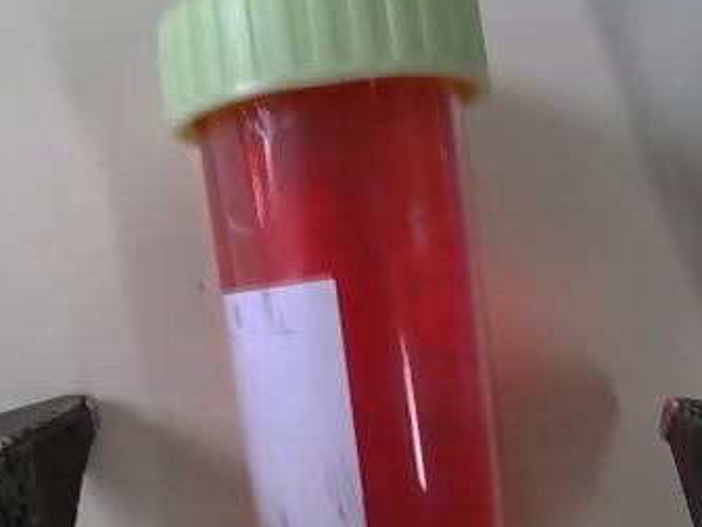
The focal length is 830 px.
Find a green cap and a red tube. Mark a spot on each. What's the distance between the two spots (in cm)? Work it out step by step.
Green cap: pixel (318, 17), depth: about 7.8 cm
Red tube: pixel (337, 182), depth: about 8.1 cm
Offset in the image plane: about 1.5 cm
Depth offset = 8.1 - 7.8 = 0.3 cm
Straight-line distance = sqrt(offset in the image plane^2 + depth offset^2) = sqrt(1.5^2 + 0.3^2) = 1.5 cm
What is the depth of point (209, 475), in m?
0.11
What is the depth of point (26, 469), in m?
0.08
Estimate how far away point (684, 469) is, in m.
0.10
